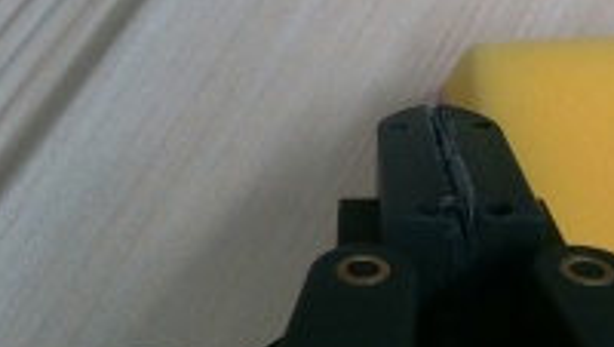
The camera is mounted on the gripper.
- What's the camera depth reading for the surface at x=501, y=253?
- around 7.6 centimeters
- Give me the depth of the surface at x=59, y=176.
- around 12.5 centimeters
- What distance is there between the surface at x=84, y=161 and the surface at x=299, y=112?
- around 4.0 centimeters
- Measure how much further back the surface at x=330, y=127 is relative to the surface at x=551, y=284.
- around 6.1 centimeters
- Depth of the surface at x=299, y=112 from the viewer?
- around 13.0 centimeters
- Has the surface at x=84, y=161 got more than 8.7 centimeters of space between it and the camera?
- yes
